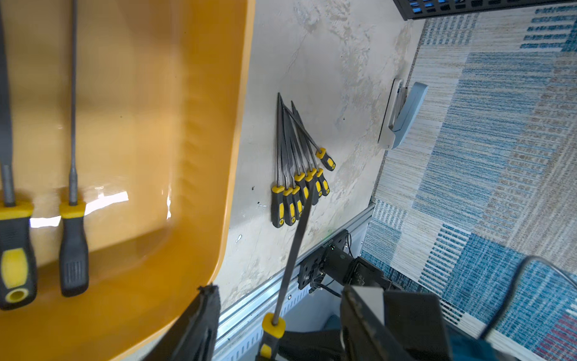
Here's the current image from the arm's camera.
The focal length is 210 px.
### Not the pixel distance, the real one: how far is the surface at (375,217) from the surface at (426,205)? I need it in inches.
6.1 inches

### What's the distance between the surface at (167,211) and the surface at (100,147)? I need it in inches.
2.7 inches

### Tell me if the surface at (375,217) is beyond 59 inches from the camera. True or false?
False

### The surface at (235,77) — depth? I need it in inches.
5.1 inches

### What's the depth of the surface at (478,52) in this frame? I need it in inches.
21.1 inches

